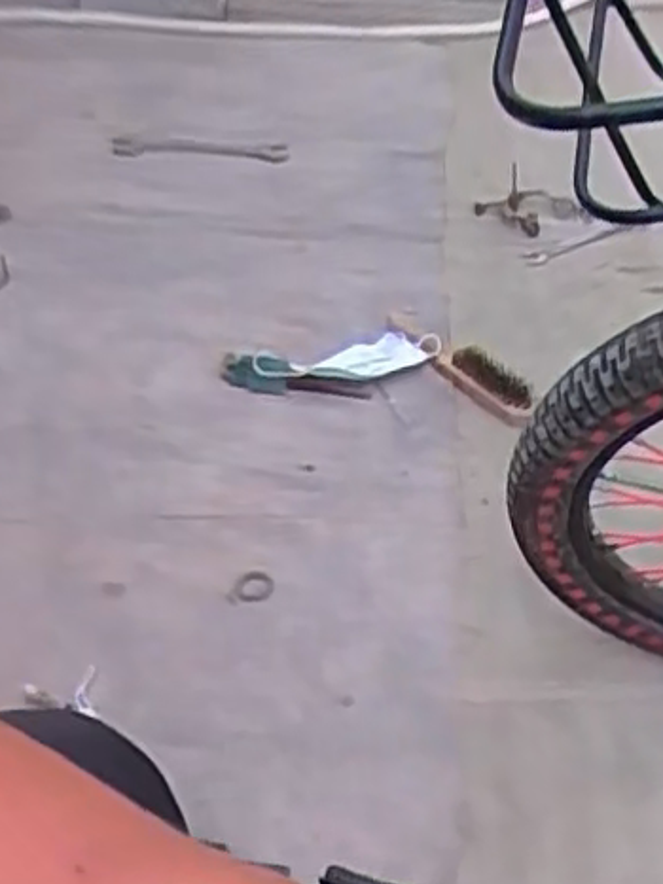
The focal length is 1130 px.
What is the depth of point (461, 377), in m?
1.28
